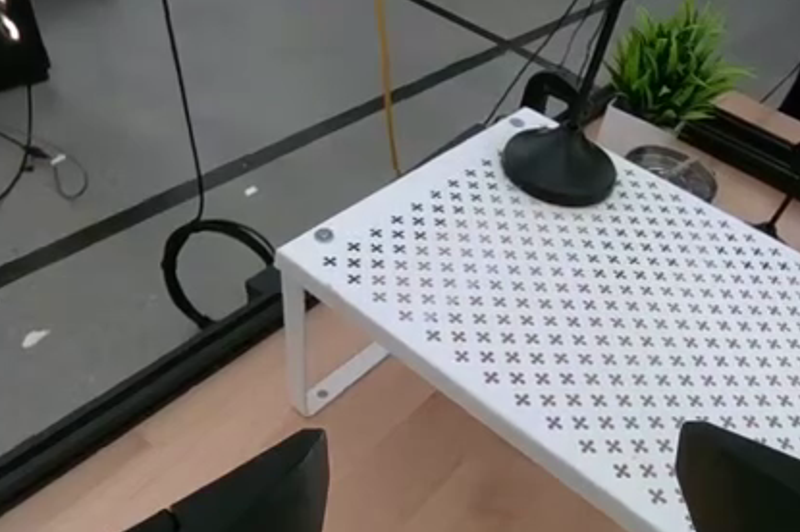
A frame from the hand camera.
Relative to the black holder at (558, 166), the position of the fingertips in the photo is lower.
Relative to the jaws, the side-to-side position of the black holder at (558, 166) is 5.5cm right.
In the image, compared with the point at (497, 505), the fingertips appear higher.
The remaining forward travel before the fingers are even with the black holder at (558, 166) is 26.8cm.
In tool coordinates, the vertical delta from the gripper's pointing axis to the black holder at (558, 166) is 2.7cm up.
